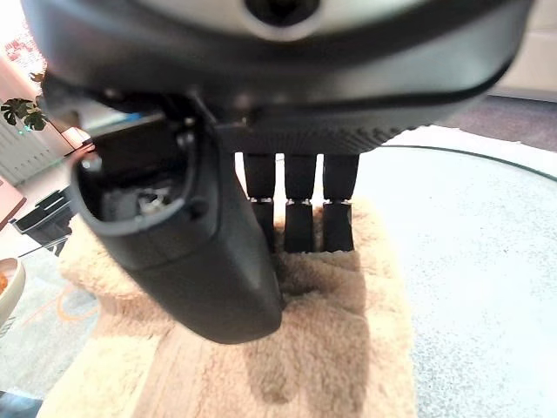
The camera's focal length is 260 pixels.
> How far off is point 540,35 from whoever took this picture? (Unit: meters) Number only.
0.568
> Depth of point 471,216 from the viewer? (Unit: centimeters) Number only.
56.3
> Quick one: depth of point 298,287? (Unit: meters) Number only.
0.124
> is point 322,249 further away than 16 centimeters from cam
no
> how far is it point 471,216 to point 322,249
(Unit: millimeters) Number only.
598
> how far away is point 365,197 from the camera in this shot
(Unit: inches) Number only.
5.3
